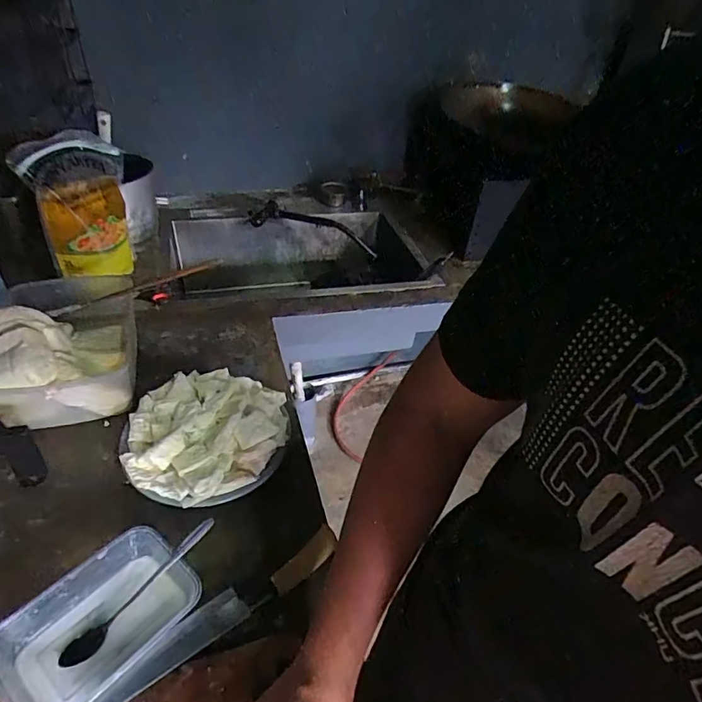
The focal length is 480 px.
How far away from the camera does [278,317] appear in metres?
0.917

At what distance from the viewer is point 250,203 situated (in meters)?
1.265

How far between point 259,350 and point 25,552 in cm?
44.3

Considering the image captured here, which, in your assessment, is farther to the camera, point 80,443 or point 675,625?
point 80,443

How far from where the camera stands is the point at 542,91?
1.327 metres

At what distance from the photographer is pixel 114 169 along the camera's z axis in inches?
36.05

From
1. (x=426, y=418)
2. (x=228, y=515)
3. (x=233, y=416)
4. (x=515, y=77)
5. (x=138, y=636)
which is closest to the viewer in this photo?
(x=426, y=418)

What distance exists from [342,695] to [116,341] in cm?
59.9

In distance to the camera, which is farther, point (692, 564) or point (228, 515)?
point (228, 515)

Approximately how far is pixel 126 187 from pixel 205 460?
0.661m

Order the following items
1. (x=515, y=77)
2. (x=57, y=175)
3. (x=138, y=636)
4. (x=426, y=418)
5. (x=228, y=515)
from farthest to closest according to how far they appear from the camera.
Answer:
(x=515, y=77) → (x=57, y=175) → (x=228, y=515) → (x=138, y=636) → (x=426, y=418)

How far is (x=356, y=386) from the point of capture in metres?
1.919

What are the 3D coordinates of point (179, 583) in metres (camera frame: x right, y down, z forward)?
(-0.179, 0.243, 0.500)

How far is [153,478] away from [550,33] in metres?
1.437

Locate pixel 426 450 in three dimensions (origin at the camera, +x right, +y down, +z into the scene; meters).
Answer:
(0.065, 0.087, 0.416)

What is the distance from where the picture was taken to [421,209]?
54.92 inches

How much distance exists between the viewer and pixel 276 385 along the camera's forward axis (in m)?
0.832

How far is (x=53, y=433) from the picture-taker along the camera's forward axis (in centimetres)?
66.4

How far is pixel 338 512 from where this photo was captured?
1.506 metres

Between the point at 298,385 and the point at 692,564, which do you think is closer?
the point at 692,564

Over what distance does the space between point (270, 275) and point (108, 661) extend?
1.032m

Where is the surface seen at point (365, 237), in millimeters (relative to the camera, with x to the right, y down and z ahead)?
(40, -323, 1359)

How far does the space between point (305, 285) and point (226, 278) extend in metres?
0.227
